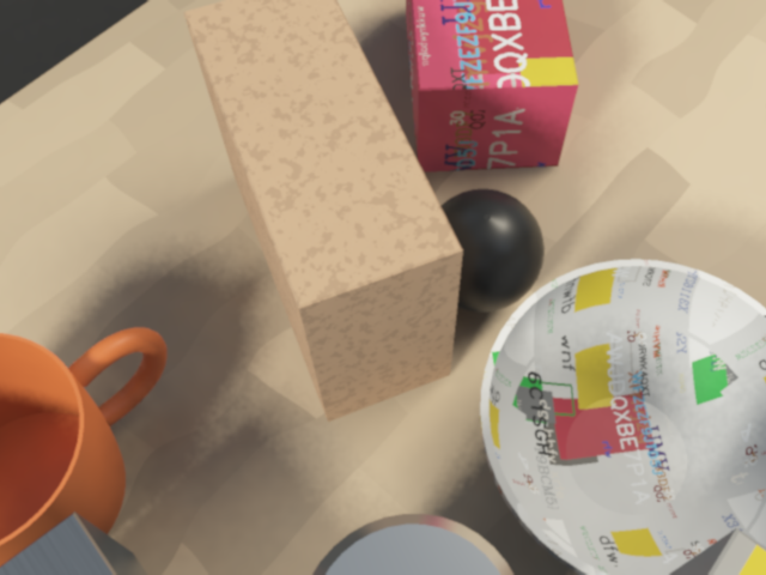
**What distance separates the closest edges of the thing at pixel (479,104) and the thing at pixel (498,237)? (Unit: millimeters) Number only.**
37

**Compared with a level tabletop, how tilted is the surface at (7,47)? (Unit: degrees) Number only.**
90

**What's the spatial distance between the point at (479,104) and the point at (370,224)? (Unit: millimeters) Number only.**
132

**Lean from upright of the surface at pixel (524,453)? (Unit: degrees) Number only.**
46

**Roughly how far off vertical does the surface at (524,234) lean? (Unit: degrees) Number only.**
52

